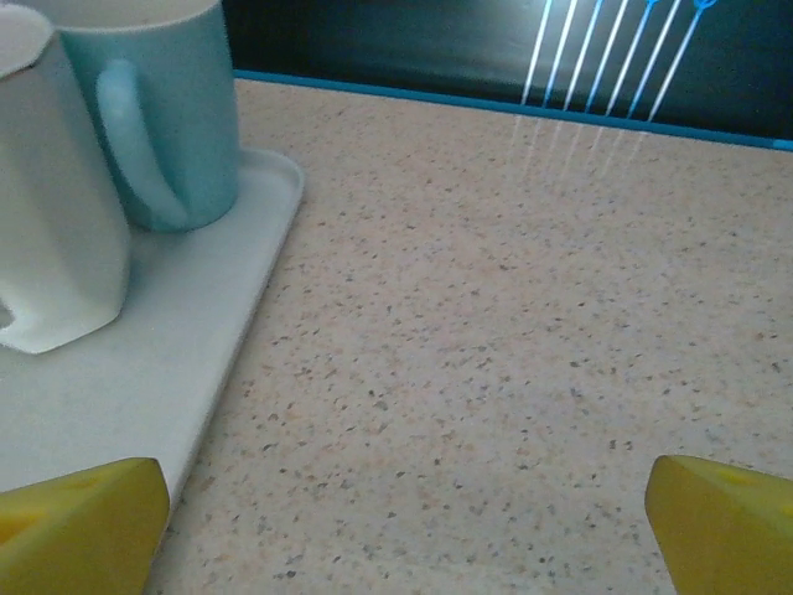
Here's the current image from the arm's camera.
<question>If I wanted my jaws lined up with the light teal mug near (161, 112), how far would I slide sideways in cm? Answer in JSON. Positive means left.</question>
<answer>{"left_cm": 10.0}</answer>
<question>If I wanted my jaws lined up with the white mug near (50, 211), how far would I slide sideways in cm? Answer in JSON. Use signs: + is left.</question>
<answer>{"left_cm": 11.6}</answer>
<question>How far is the white mug near (50, 211) beyond where the jaws currently end, along the gripper axis in cm? Answer in JSON.</question>
<answer>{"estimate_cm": 8.6}</answer>
<question>Tell me the distance from the camera to the light teal mug near (161, 112). I need it in cm. Answer in JSON.</question>
<answer>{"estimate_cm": 19.9}</answer>
<question>In the tool frame, what's the up-or-down component of the offset to the white mug near (50, 211) from the tool axis in cm? Answer in JSON. Use signs: + is up.</question>
<answer>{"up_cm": 2.9}</answer>
<question>In the hand cam, gripper up or down to aim squarely at the light teal mug near (161, 112)? Answer in JSON.</question>
<answer>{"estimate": "up"}</answer>
